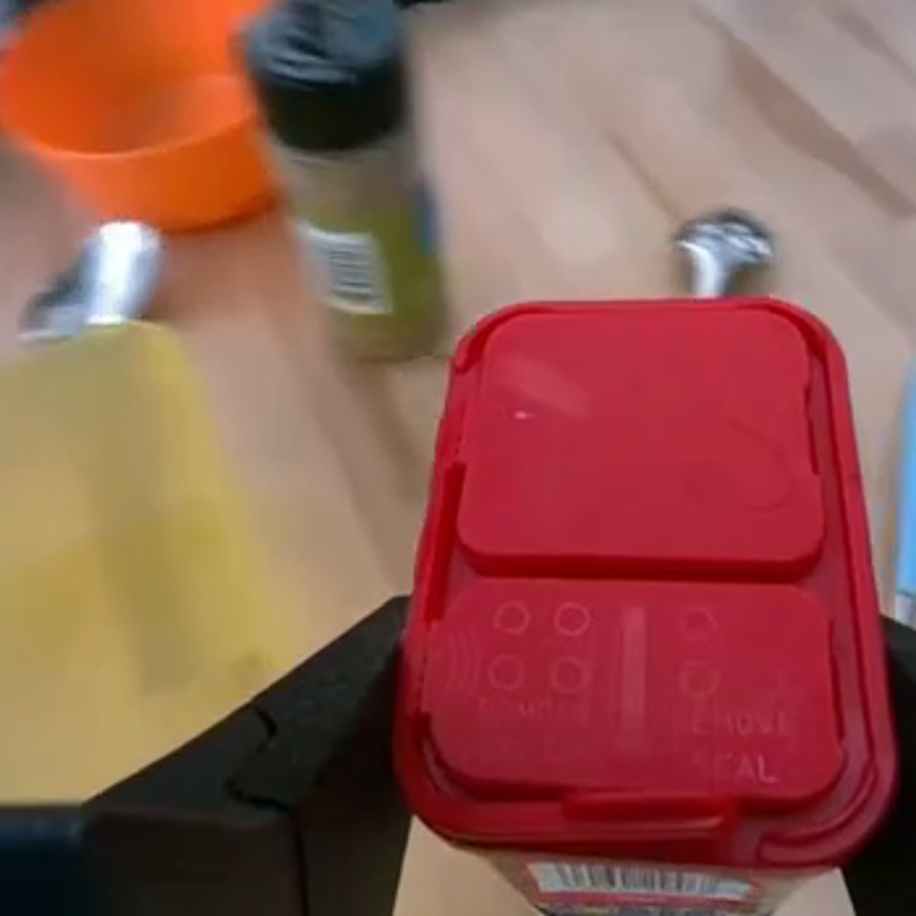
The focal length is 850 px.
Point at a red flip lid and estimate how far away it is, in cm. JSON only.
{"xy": [637, 566], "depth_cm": 8.5}
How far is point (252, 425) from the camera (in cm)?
28.1
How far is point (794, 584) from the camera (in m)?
0.085
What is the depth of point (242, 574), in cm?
25.2
